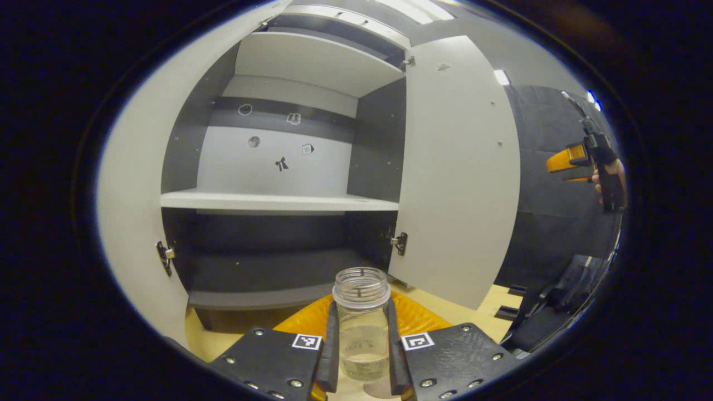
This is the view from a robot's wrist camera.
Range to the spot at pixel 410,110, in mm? Roughly 380 mm
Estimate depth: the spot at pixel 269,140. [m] Roughly 0.458 m
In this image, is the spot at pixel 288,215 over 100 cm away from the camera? No
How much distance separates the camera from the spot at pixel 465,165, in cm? Roughly 27.5 cm
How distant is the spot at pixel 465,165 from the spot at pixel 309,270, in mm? Roughly 439 mm
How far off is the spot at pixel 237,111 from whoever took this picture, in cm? Roughly 37.4 cm
